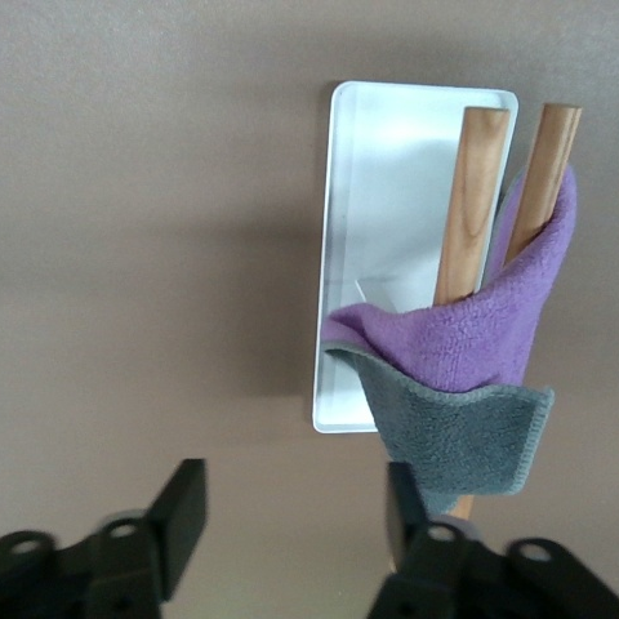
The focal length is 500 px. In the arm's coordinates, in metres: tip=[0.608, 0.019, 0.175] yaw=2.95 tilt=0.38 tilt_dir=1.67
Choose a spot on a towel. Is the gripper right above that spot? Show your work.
Towel: at (480, 342)
Going straight down, the gripper lands at: (278, 291)
Offset right in the image ≈ 0.077 m
Offset up in the image ≈ 0.030 m (as if seen from straight overhead; perspective puts the point's pixel below the landing spot)
Image right, in the arm's axes = (cos(yaw), sin(yaw)) = (cos(2.95), sin(2.95)) = (-0.982, 0.190)
Image up, in the arm's axes = (-sin(yaw), cos(yaw)) = (-0.190, -0.982)
Move = offset right × image right + offset up × image up = 0.077 × (-0.982, 0.190) + 0.030 × (-0.190, -0.982) = (-0.081, -0.015) m
Target = tip + move = (0.608, 0.019) + (-0.081, -0.015) = (0.527, 0.004) m
Distance to move = √((-0.081)² + (-0.015)²) = 0.082 m
Lined up (within 0.02 m)? 0.082 ≥ 0.02, so no
